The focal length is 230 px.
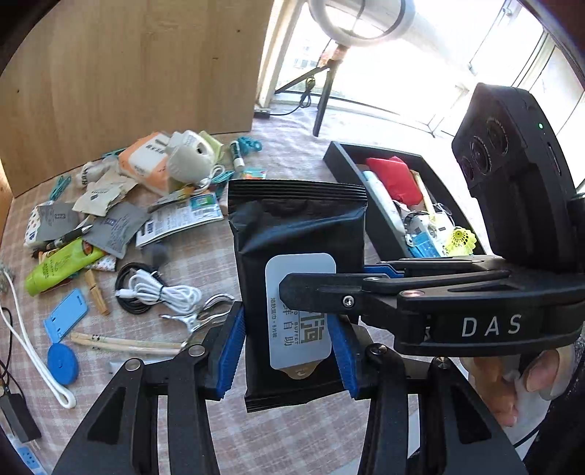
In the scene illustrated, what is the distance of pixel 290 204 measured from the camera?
0.342 feet

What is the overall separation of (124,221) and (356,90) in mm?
701

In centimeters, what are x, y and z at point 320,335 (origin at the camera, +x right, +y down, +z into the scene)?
(1.6, 4.7, 11.2)

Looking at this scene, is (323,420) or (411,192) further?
(411,192)

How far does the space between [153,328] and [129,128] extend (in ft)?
1.036

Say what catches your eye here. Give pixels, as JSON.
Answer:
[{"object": "ring light", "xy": [360, 18]}, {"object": "sunny window", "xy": [420, 69]}]

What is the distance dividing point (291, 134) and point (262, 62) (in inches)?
7.55

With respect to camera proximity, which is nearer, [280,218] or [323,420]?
[280,218]

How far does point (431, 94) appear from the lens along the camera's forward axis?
0.620 m

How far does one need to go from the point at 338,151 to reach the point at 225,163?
192mm

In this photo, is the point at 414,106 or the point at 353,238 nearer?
the point at 353,238

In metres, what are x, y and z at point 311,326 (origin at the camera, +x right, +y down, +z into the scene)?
(0.012, 0.040, 0.110)

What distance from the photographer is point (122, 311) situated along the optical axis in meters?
0.185

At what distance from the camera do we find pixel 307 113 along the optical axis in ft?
1.619

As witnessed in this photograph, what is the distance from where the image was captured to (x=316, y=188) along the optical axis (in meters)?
0.106

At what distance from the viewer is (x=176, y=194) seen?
228 mm

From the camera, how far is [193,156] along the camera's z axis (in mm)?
216

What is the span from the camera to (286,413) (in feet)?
0.609
